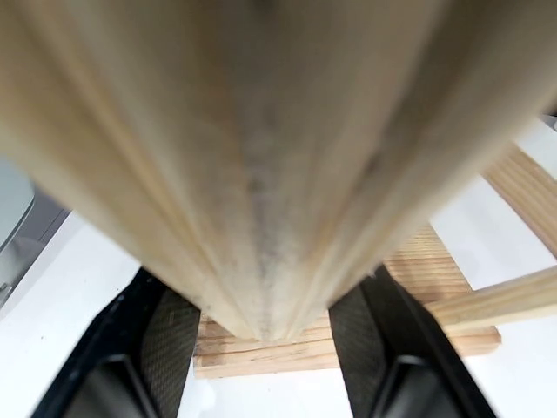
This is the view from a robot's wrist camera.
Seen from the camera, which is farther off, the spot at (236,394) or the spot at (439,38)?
Looking at the spot at (236,394) and the spot at (439,38), the one further back is the spot at (236,394).
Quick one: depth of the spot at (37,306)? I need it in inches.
The estimated depth of the spot at (37,306) from the camera is 7.8 inches.
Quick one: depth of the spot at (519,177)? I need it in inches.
From the lens, the spot at (519,177) is about 6.2 inches away.
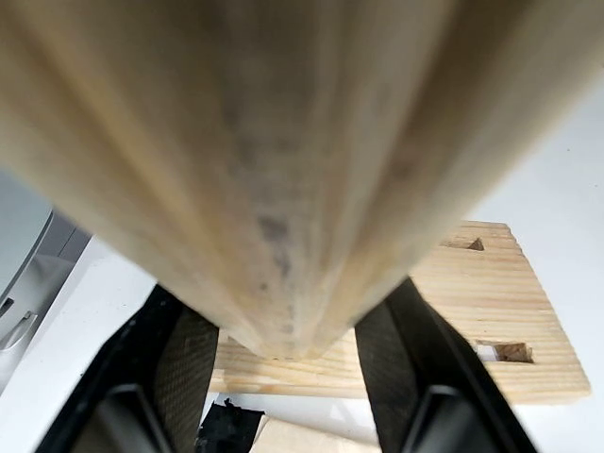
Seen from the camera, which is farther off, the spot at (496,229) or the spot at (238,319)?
Looking at the spot at (496,229) and the spot at (238,319), the one further back is the spot at (496,229).
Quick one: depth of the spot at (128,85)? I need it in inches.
The estimated depth of the spot at (128,85) from the camera is 1.4 inches.
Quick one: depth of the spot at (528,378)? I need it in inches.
From the lens, the spot at (528,378) is about 5.8 inches away.
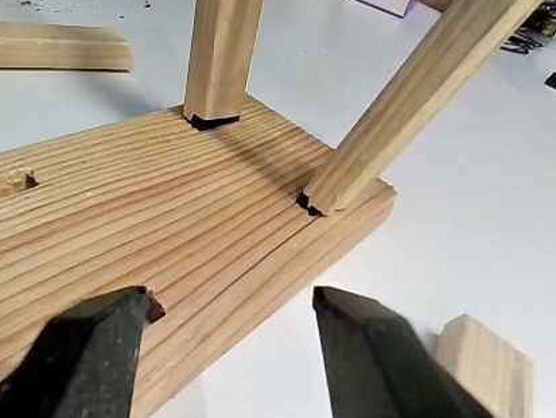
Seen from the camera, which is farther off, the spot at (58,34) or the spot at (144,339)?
Looking at the spot at (58,34) and the spot at (144,339), the one further back is the spot at (58,34).
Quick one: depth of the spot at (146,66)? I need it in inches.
The estimated depth of the spot at (146,66) from the camera is 13.0 inches.
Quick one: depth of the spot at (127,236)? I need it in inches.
From the lens, the spot at (127,236) is about 6.4 inches away.
